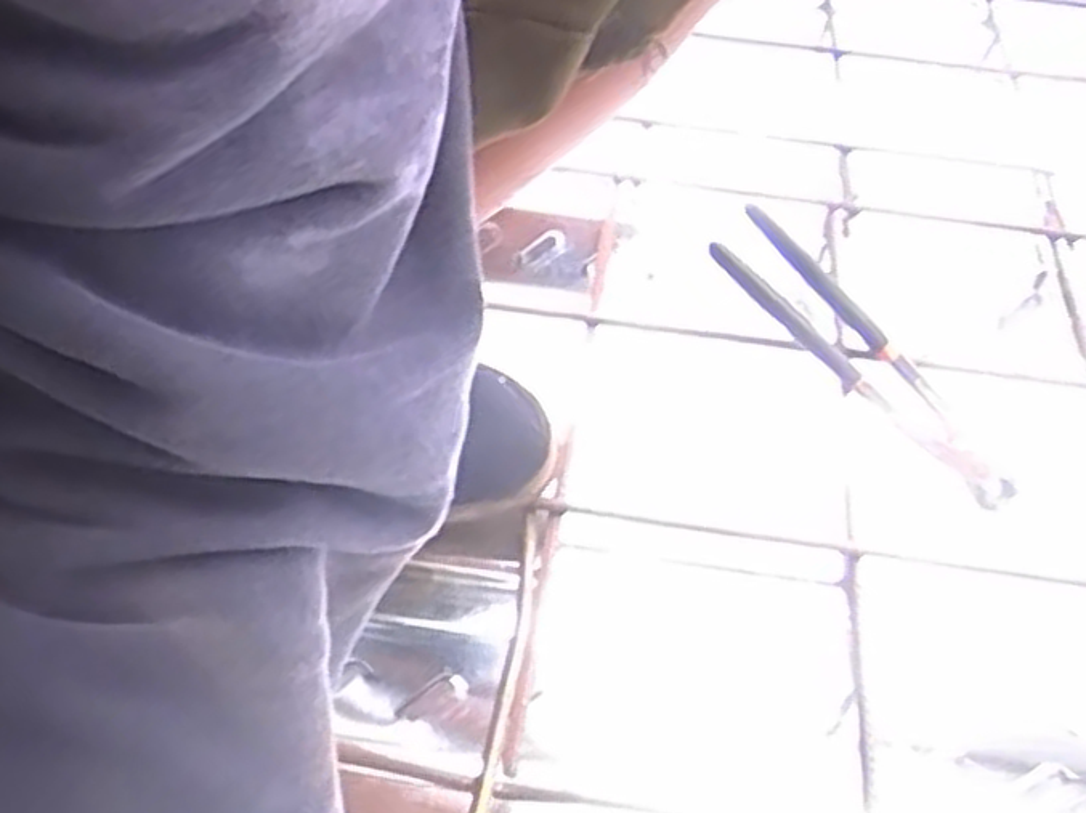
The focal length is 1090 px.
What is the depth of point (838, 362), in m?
0.607
